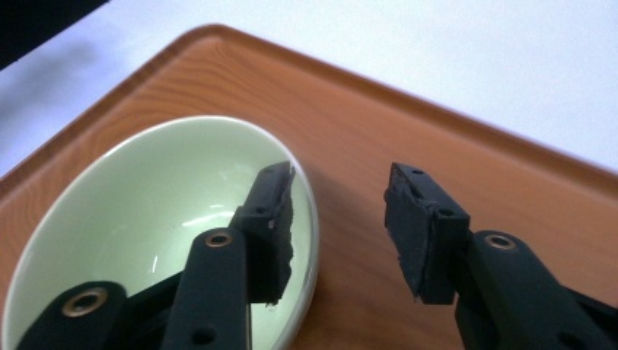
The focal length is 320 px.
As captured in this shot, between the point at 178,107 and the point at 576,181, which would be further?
the point at 178,107

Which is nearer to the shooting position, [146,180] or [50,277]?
[50,277]

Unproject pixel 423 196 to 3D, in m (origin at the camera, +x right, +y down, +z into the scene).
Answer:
(0.030, 0.006, 0.083)

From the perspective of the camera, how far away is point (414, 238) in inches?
3.30

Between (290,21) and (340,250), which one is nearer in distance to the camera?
(340,250)

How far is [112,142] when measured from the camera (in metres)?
0.25

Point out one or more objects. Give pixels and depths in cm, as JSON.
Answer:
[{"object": "green bowl", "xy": [146, 219], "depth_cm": 17.7}, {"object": "tray", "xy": [365, 131], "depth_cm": 20.5}]

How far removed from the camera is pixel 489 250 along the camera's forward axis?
6.6 cm

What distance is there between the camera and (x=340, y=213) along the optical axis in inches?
7.04

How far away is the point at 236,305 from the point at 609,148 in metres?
0.21

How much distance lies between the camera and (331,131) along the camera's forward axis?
0.21 meters

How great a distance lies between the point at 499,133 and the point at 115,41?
37.9 centimetres

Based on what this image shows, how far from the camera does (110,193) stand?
0.554ft

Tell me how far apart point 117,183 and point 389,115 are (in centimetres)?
16.6

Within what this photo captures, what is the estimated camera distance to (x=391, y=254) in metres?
0.16

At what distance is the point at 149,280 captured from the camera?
6.73 inches

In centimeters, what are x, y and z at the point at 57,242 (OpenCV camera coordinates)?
(-11.9, 3.2, 14.9)

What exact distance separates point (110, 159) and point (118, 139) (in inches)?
3.94
